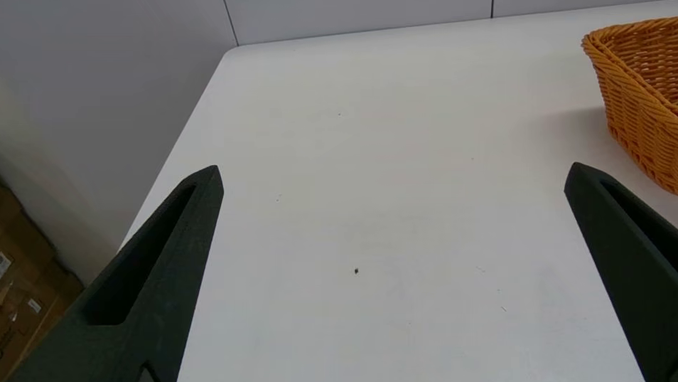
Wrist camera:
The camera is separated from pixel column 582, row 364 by 11 in.
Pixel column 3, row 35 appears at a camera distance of 29 in.
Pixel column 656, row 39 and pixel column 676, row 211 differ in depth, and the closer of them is pixel column 676, row 211.
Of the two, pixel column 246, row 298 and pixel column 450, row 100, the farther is pixel column 450, row 100.
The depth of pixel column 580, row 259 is 13 in.
